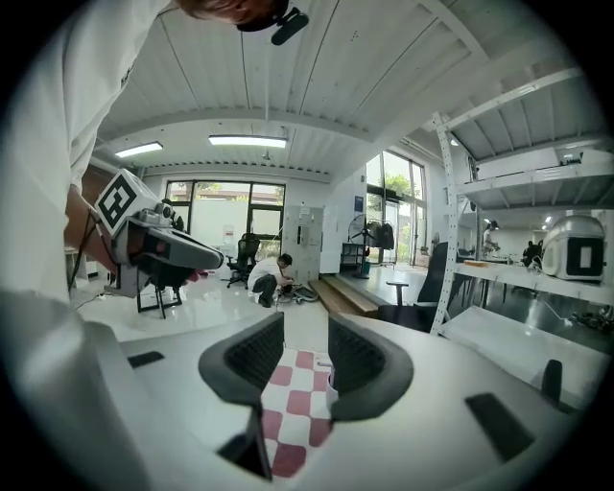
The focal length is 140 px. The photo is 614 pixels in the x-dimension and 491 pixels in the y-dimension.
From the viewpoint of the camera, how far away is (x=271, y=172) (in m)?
3.325

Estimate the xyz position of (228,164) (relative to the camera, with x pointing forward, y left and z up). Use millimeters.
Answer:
(3110, 1935, 1984)

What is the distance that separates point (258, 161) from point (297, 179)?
1087 mm

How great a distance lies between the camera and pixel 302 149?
2.572 meters

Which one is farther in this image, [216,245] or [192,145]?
[216,245]

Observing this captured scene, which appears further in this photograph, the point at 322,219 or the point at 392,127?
the point at 322,219

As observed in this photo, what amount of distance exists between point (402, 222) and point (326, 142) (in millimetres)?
4064

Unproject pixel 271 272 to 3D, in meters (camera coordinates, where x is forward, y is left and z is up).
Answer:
(2.170, 0.525, -0.454)

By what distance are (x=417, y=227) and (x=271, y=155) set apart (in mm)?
5475

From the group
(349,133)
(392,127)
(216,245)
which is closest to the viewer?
(392,127)

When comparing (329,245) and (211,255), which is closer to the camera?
(211,255)

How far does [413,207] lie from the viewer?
184.39 inches

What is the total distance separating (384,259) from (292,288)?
3.533 metres

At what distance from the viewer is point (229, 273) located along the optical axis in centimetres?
310.0

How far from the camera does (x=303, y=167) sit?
332.8 cm

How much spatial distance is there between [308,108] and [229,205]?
297.5 centimetres

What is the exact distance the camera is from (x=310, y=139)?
225.9 centimetres

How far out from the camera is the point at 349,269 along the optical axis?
3.780 m

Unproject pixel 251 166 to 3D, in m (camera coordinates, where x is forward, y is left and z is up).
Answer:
(3.223, 1.347, 1.920)

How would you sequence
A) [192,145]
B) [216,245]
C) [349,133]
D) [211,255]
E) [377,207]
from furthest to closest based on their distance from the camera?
1. [377,207]
2. [216,245]
3. [192,145]
4. [349,133]
5. [211,255]

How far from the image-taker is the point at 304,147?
250.8 centimetres

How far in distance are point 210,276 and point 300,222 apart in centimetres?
257.9

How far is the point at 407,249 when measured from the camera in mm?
4716
